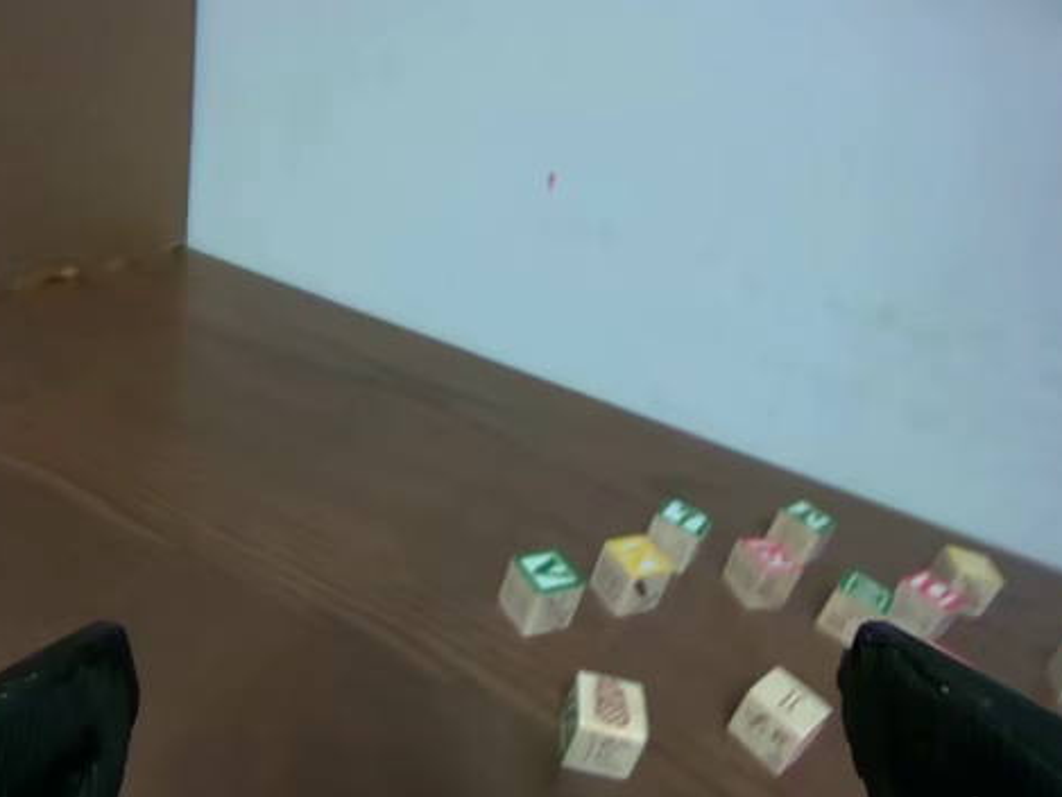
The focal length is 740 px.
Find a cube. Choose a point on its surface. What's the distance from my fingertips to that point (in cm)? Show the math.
Where the fingertips would meet: at (475, 669), depth ≈ 9.5 cm
Cube: at (782, 712), depth ≈ 33.4 cm
Ahead = object depth − fingertip depth = 33.4 − 9.5 = 23.9 cm
Right of the fingertips ≈ 13.8 cm
Down from the fingertips ≈ 10.5 cm
Total distance = √(ahead² + right² + down²) = √(23.9² + 13.8² + 10.5²) = 29.5 cm
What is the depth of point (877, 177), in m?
0.52
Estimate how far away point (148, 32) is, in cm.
61.5
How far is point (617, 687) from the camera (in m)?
0.33
